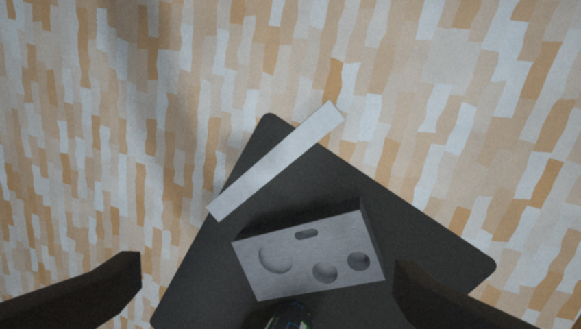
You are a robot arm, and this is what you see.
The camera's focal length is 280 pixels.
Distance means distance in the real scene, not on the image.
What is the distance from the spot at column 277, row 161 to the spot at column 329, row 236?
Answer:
97 millimeters
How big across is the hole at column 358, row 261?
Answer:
23 millimeters
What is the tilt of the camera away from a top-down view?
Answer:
21 deg
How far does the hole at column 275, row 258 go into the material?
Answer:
5 millimeters
